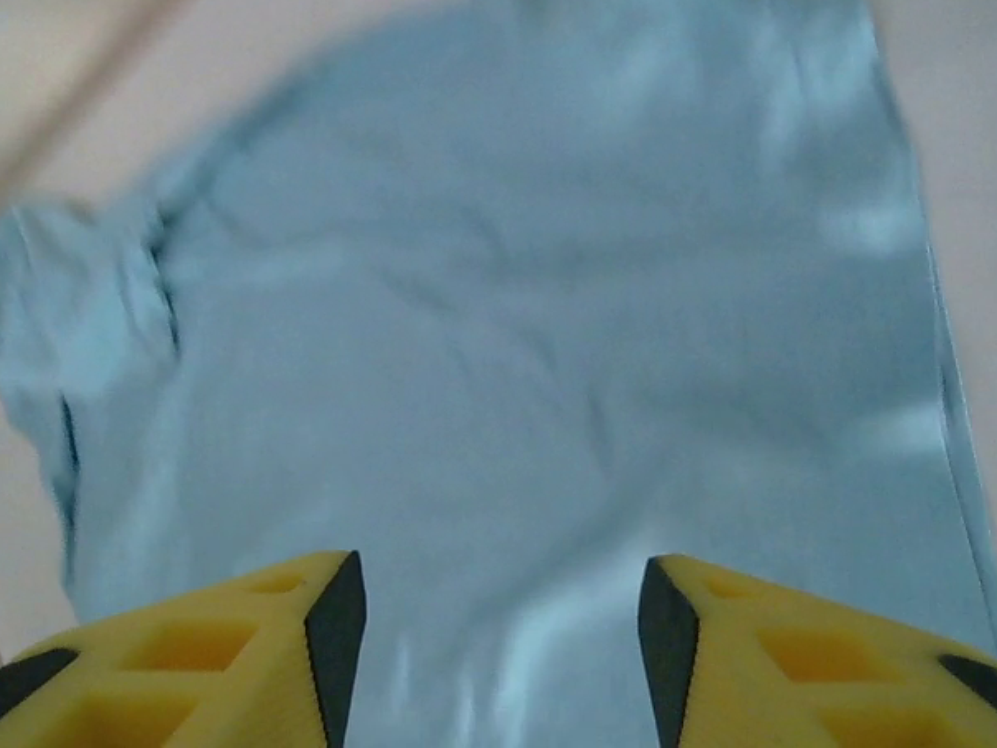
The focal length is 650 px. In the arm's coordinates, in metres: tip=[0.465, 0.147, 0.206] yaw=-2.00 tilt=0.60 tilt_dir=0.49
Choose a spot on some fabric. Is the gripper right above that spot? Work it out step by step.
Fabric: at (547, 294)
Going straight down, the gripper lands at: (726, 388)
Offset right in the picture ~ -0.078 m
Offset up in the picture ~ 0.036 m
Picture right, in the arm's axes = (cos(yaw), sin(yaw)) = (cos(-2.00), sin(-2.00)) = (-0.416, -0.909)
Picture up, in the arm's axes = (-sin(yaw), cos(yaw)) = (0.909, -0.416)
Move = offset right * picture right + offset up * picture up = -0.078 * (-0.416, -0.909) + 0.036 * (0.909, -0.416) = (0.065, 0.056) m
New position = tip + move = (0.465, 0.147) + (0.065, 0.056) = (0.530, 0.203) m
Length of the move = sqrt(0.065**2 + 0.056**2) = 0.086 m
Lined up (within 0.02 m)? 0.086 >= 0.02, so no
